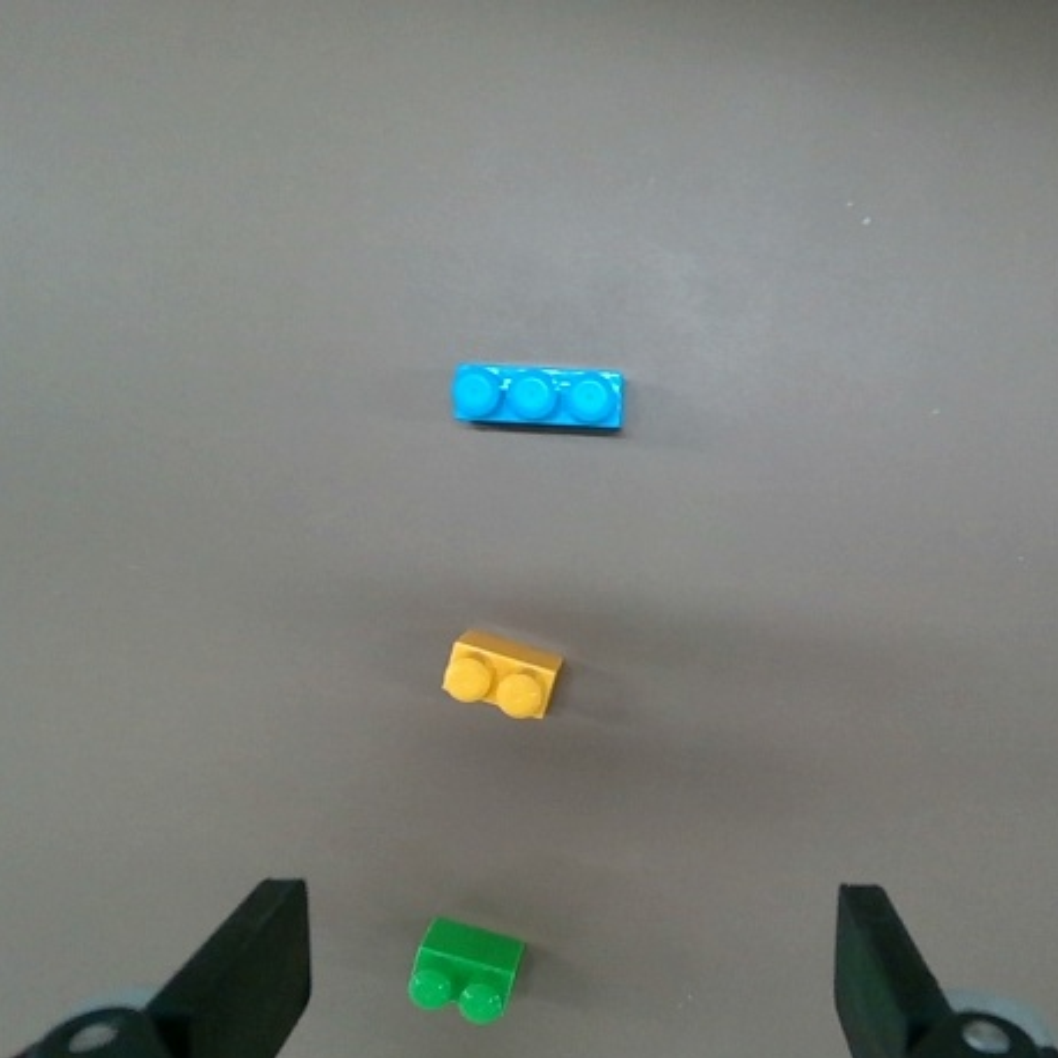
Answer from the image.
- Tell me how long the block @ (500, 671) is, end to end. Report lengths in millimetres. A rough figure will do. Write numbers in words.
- Sixty-one millimetres.
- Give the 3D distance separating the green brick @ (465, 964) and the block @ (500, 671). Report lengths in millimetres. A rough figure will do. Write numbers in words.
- One hundred ninety-one millimetres.
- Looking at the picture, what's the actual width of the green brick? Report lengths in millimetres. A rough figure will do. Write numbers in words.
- Sixty-two millimetres.
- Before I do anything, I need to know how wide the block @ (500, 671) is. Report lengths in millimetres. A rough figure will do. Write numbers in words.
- Forty millimetres.
